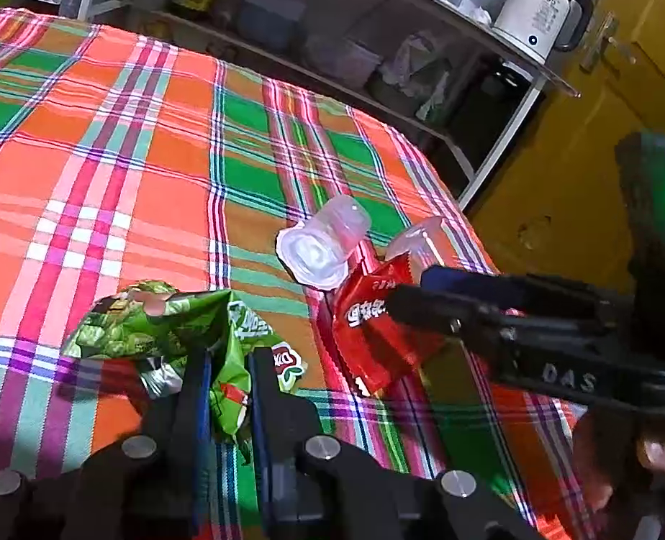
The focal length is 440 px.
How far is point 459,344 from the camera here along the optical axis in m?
0.27

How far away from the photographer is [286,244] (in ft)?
0.82

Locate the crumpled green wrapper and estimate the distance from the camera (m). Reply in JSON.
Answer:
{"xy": [160, 329], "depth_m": 0.116}

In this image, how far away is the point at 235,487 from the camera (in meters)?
0.14

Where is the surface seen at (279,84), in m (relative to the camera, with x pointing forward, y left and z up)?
(0.446, 0.051, 0.200)

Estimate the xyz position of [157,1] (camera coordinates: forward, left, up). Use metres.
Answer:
(0.951, 0.432, 0.718)

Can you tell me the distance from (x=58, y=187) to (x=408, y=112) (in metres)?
1.15

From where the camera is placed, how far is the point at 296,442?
80 mm

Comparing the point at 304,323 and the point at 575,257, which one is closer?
the point at 304,323

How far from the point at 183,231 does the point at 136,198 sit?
0.03m

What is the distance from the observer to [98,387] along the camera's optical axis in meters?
0.14

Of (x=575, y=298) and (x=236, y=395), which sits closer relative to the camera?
(x=236, y=395)

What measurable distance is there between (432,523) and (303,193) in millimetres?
268

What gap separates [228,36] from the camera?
1033mm

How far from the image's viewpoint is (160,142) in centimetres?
26.5

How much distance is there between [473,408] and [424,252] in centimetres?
10.2

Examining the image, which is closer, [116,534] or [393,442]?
[116,534]

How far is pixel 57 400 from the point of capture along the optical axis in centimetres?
12.3
